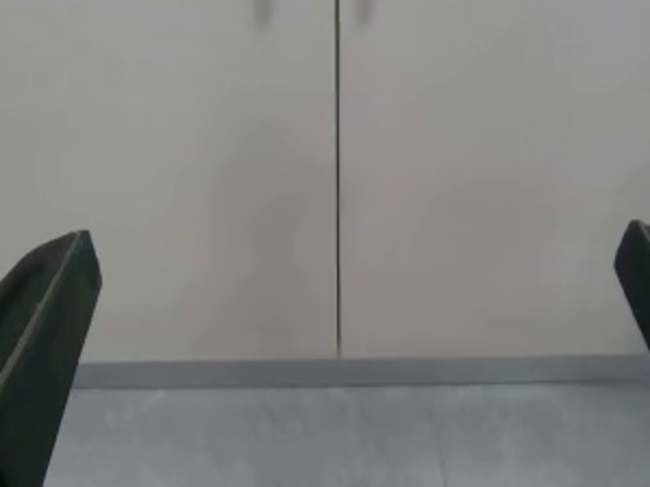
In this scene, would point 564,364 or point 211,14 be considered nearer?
point 211,14

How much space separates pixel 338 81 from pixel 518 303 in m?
0.342

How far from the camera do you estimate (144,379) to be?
92.2cm

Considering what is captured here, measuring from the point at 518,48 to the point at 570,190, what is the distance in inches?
6.46

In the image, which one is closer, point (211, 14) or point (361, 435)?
point (211, 14)

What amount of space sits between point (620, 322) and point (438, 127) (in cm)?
35.7

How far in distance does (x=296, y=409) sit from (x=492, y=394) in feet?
0.853

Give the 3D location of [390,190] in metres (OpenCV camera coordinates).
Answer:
(0.061, -0.050, 0.687)

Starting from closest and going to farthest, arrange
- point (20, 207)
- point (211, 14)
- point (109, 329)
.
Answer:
point (211, 14) < point (20, 207) < point (109, 329)

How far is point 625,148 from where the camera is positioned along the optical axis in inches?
26.17

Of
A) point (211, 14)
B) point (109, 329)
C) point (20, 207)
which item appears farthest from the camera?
point (109, 329)

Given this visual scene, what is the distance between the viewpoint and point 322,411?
911 millimetres

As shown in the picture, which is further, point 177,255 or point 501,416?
point 501,416

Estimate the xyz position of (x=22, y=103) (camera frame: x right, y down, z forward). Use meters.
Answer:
(-0.267, -0.122, 0.615)

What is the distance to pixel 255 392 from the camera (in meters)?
0.930

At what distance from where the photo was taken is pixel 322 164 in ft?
2.188

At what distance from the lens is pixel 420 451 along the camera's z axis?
0.865 m

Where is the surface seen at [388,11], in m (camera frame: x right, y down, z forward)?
(0.049, -0.185, 0.576)

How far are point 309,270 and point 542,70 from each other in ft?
0.995

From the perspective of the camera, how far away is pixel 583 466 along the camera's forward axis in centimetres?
84.5

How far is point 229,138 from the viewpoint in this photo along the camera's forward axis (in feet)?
2.115

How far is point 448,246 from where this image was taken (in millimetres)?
736

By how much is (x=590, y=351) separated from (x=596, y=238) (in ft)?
0.600
